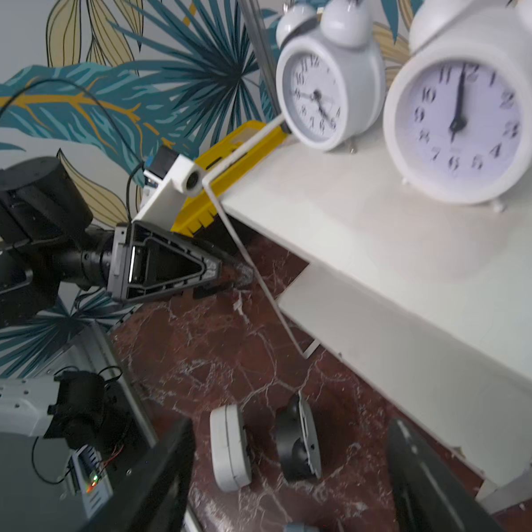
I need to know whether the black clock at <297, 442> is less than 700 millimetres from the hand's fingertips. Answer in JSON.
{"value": true}
